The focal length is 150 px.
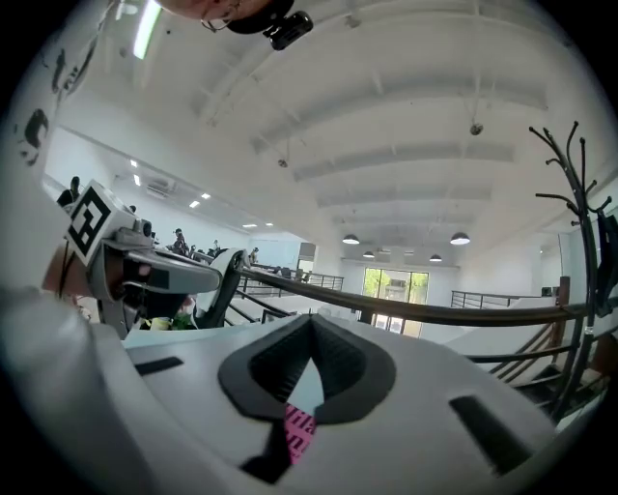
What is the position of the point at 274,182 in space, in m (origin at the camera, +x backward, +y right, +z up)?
(-3.747, -0.986, 1.642)

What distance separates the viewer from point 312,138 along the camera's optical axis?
2775mm

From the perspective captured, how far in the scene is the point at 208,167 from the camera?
232.7cm

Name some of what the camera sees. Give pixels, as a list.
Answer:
- pink book [296, 432]

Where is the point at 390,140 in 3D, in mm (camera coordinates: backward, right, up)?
(-2393, 1629, 2076)

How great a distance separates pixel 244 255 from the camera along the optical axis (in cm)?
105.6

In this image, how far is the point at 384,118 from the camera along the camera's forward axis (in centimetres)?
195.7

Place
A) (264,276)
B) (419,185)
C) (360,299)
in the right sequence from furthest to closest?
(419,185)
(264,276)
(360,299)

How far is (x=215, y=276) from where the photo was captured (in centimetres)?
13.6

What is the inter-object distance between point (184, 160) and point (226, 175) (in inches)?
34.97

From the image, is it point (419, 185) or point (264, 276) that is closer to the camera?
point (264, 276)

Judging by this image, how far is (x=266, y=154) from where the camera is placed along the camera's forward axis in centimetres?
319.8

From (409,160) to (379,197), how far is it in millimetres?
1555

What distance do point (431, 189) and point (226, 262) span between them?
471.6 centimetres

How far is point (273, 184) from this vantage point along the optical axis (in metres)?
3.724

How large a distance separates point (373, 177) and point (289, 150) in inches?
89.55

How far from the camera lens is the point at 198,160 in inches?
84.52

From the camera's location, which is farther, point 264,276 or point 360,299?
point 264,276
